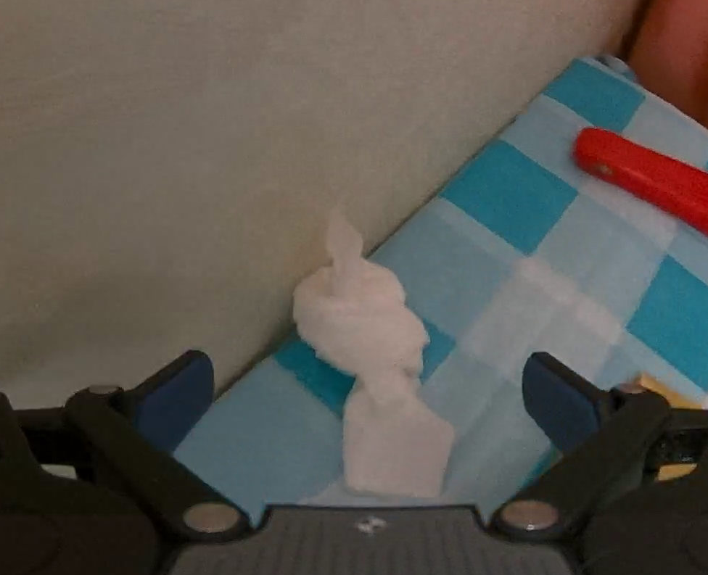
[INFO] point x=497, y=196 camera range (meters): 0.259
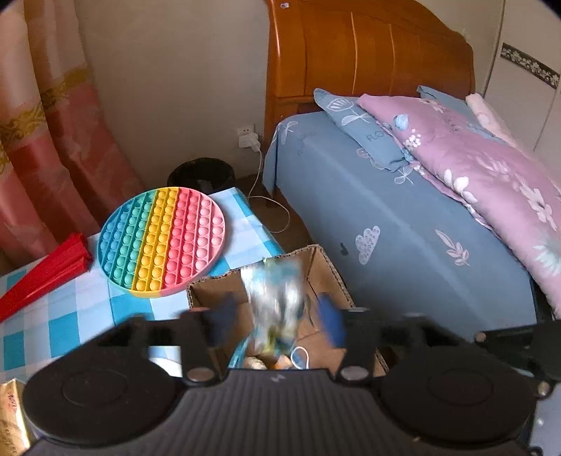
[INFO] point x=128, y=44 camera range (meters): 0.596
